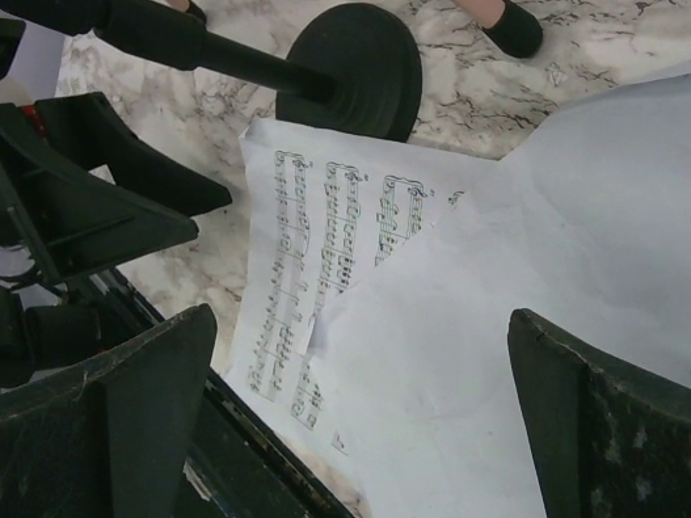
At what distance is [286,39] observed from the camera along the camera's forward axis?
0.360 meters

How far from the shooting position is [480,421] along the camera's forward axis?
0.832 feet

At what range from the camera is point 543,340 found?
0.114 meters

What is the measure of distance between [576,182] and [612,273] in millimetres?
42

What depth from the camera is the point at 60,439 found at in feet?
0.268

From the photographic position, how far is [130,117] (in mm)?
516

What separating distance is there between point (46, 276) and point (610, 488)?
29.7cm

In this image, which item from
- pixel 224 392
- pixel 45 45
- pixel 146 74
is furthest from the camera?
pixel 45 45

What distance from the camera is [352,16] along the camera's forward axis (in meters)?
0.301

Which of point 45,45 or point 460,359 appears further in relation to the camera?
point 45,45

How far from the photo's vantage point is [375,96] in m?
0.285

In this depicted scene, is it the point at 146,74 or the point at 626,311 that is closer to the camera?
the point at 626,311

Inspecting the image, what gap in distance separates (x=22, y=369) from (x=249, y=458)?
9.36 inches

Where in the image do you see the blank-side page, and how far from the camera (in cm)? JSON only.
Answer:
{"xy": [611, 236], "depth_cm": 20.9}

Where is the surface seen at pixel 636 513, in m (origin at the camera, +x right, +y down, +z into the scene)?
(0.043, 0.038, 0.073)

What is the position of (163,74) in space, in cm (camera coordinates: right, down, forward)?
(-16.5, -16.8, 47.3)

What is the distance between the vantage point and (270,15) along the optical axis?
372 mm

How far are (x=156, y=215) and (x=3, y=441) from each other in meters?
0.239
